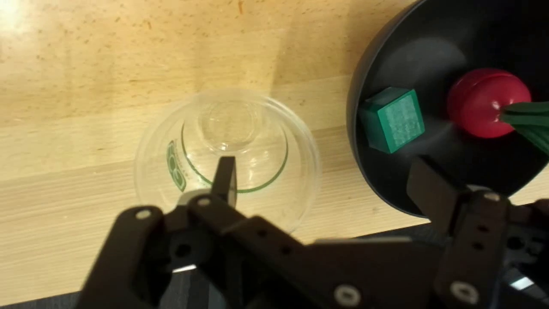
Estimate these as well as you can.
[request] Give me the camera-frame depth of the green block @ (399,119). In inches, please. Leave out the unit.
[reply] 9.7
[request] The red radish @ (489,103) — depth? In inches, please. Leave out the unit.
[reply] 9.2
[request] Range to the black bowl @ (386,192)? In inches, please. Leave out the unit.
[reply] 9.4
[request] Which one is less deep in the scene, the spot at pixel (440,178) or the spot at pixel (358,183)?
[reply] spot at pixel (440,178)
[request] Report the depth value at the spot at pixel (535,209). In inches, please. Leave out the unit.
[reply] 4.3
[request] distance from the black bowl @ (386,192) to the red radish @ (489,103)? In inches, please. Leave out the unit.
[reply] 4.0
